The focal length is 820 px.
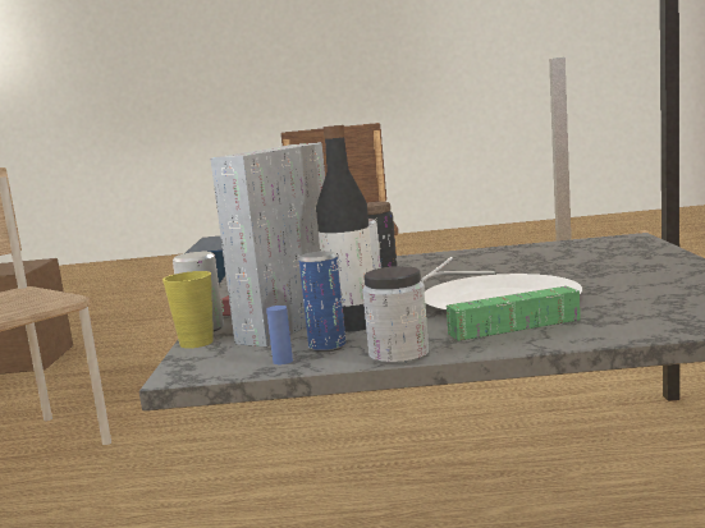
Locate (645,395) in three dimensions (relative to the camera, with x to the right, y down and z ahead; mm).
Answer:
(885, 398, 2454)

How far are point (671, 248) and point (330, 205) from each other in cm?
75.8

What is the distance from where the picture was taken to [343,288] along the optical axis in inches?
47.26

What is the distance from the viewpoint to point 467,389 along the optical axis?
2.649 m

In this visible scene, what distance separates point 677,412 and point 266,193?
163.4cm

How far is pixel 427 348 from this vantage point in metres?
1.060

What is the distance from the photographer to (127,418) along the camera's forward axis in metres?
2.678

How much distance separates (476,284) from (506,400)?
1.221 metres

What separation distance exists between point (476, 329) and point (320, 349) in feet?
0.711

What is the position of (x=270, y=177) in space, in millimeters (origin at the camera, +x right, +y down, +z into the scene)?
(-118, -125, 1177)

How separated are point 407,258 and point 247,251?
629mm

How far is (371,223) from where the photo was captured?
1.378m

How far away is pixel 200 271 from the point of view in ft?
4.068

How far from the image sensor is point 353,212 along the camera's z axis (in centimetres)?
118.3

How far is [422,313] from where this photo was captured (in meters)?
1.043

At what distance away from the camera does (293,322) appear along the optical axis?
1232 mm

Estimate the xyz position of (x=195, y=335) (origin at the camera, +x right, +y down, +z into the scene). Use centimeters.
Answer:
(-23.3, 10.6, 120.2)
